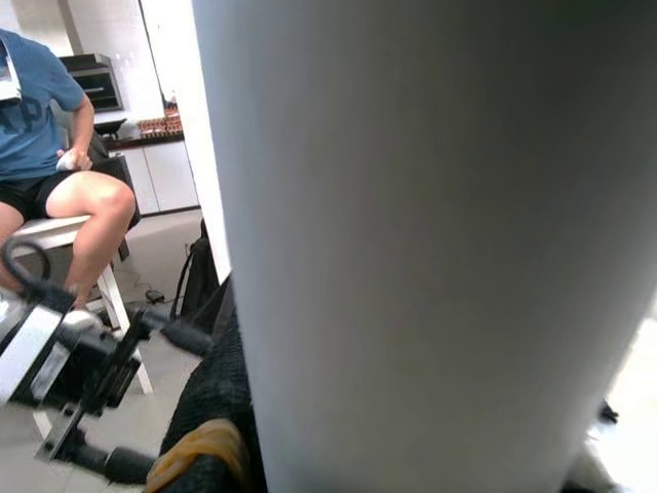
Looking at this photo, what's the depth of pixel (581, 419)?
6.3cm
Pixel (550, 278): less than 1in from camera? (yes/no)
no
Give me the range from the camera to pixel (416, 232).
4.9cm
